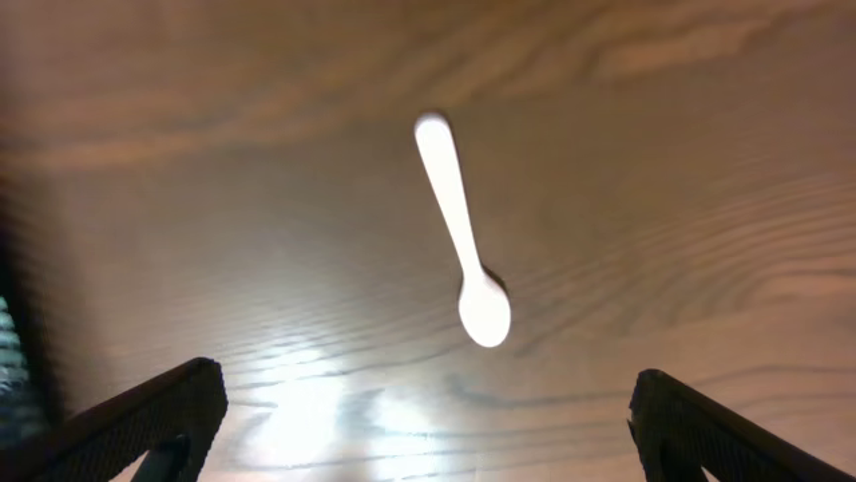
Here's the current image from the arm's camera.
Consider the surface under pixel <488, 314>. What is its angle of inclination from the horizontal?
roughly 0°
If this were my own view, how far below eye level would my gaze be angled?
roughly 78°
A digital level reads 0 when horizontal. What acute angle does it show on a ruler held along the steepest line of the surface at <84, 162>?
roughly 0°
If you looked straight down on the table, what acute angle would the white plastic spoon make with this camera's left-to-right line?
roughly 70°
